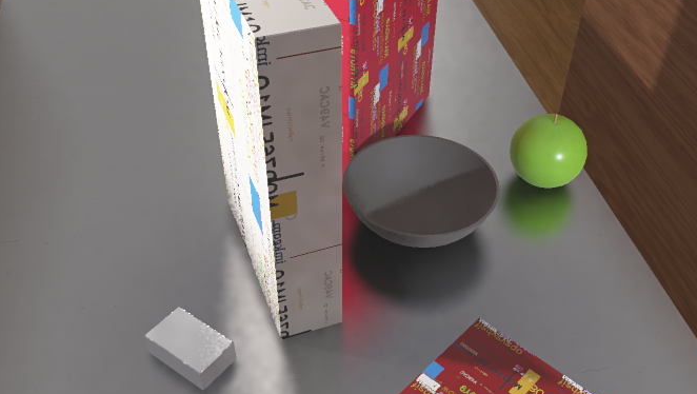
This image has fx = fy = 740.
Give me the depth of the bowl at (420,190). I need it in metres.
The range from the camera to the bowl at (420,190) is 0.796 metres.

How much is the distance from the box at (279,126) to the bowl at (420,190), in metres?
Measured in 3D, the distance from the box at (279,126) to the bowl at (420,190) is 0.320 metres.

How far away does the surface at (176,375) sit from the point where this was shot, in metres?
The surface at (176,375) has a depth from the camera of 0.625 metres.

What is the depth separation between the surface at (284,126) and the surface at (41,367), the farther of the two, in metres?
The surface at (41,367) is more remote from the camera than the surface at (284,126) by 0.127 metres.

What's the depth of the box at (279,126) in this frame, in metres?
The camera's distance to the box at (279,126) comes out to 0.504 metres.

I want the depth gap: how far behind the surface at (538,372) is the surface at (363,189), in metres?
The depth gap between the surface at (538,372) and the farther surface at (363,189) is 0.172 metres.

